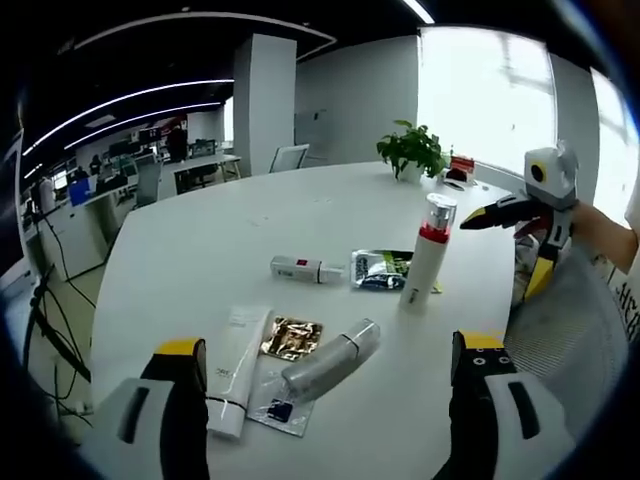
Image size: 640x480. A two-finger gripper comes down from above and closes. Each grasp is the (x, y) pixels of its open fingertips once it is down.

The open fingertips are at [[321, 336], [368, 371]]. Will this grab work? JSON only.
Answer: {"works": true}

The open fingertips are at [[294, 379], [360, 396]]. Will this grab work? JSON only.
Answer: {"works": false, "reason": "finger_hits_object"}

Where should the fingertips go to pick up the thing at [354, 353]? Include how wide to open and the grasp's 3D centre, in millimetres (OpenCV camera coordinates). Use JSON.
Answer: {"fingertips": [[315, 342], [354, 381]], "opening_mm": 68, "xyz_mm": [10, 135, 207]}

